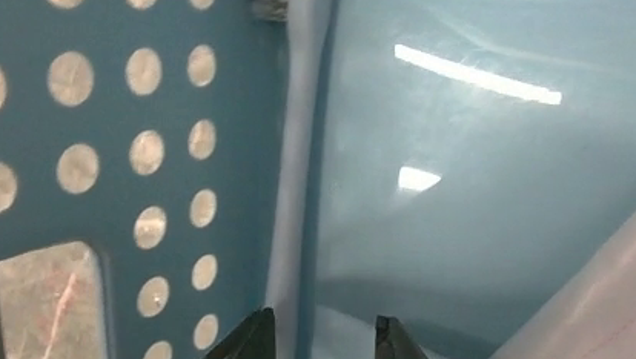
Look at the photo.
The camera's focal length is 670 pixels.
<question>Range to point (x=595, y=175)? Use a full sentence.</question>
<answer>In camera coordinates, point (x=595, y=175) has a depth of 4.9 inches.</answer>
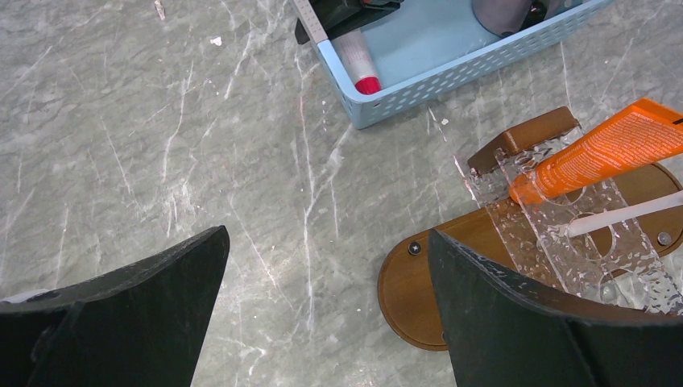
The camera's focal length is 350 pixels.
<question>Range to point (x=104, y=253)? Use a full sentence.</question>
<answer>In camera coordinates, point (x=104, y=253) has a depth of 12.8 inches.</answer>
